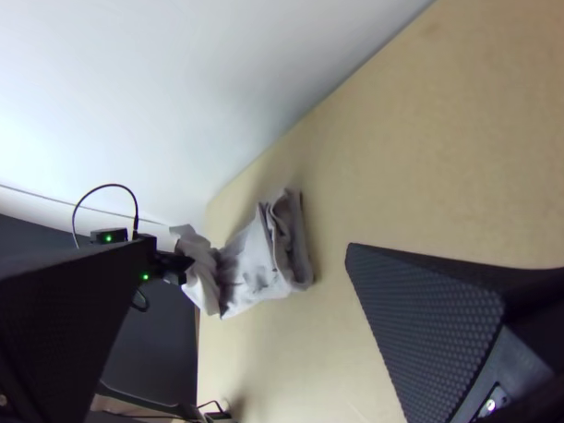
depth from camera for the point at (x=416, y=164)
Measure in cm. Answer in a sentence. The depth is 37.6 centimetres.
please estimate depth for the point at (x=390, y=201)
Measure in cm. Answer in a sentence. The depth is 40.7 centimetres.
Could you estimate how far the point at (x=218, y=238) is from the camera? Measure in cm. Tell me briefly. Maybe 94.0 centimetres.
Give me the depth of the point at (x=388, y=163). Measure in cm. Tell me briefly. Roughly 41.9 centimetres.
